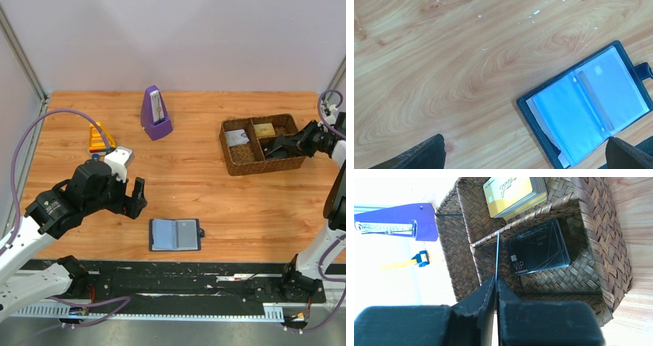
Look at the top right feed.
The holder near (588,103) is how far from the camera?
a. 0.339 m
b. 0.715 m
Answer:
a
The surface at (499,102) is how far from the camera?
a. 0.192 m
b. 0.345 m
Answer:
b
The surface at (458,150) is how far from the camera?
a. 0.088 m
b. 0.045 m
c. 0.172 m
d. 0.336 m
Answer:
d
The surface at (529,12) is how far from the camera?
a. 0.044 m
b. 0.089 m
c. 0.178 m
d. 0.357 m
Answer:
d
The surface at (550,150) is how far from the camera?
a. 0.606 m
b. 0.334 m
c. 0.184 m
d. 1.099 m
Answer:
b
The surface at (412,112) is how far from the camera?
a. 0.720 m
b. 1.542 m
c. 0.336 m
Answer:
c
